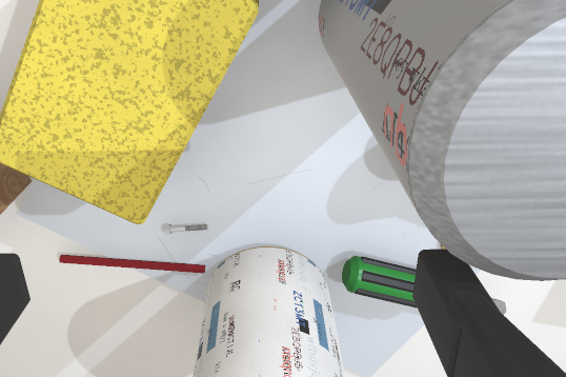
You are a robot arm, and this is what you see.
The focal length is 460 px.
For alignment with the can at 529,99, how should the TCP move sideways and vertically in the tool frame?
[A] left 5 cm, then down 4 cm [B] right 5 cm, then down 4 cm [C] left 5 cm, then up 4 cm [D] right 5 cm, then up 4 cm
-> [D] right 5 cm, then up 4 cm
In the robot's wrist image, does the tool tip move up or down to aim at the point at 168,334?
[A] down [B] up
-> [A] down
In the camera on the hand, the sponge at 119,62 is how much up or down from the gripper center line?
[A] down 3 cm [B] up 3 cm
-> [B] up 3 cm
